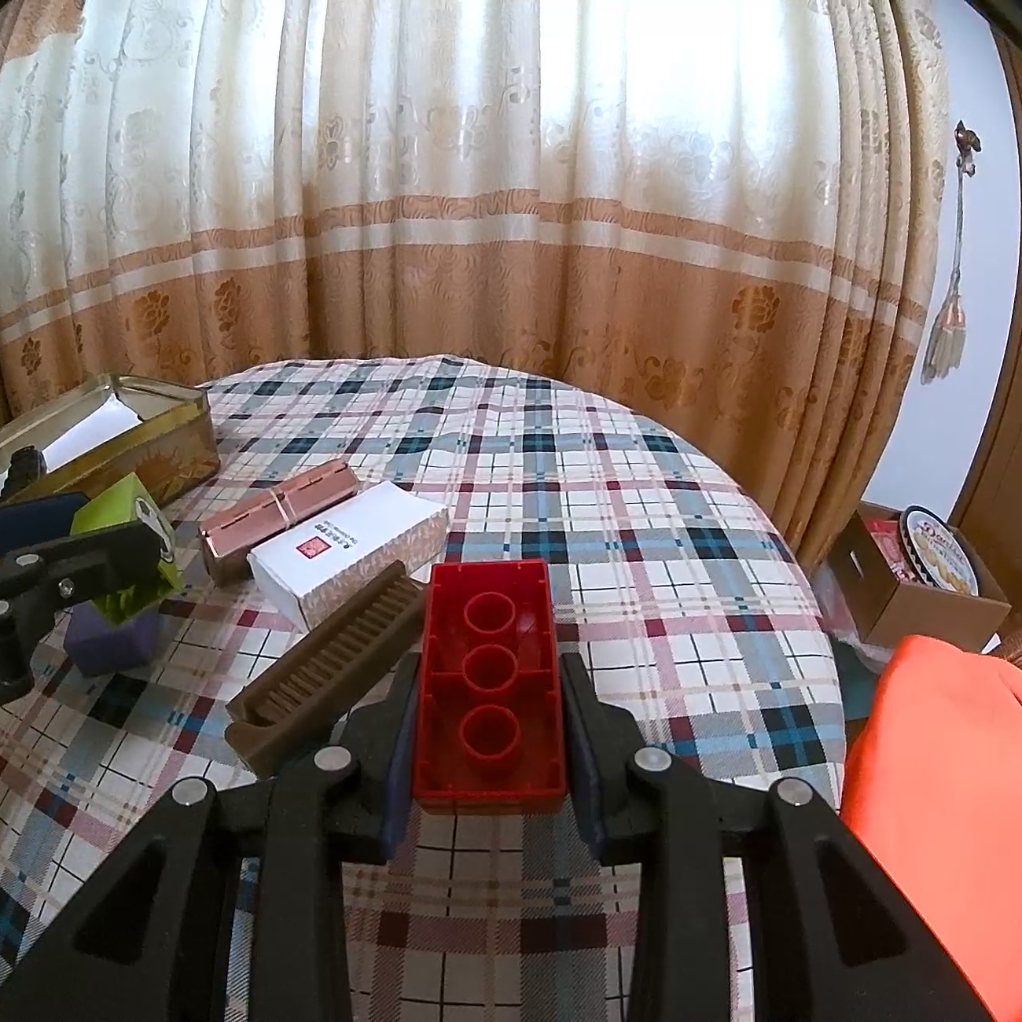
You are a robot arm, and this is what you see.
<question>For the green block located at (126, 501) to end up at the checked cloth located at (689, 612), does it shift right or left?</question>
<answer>right</answer>
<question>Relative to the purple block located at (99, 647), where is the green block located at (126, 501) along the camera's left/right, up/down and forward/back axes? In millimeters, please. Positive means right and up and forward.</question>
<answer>[33, 55, -14]</answer>
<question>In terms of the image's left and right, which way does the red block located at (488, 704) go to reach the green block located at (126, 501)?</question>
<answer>left</answer>
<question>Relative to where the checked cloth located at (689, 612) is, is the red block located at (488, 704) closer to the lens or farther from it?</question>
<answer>closer</answer>
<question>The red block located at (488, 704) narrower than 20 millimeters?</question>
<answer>no</answer>
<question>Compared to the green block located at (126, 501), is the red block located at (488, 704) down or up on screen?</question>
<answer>down</answer>
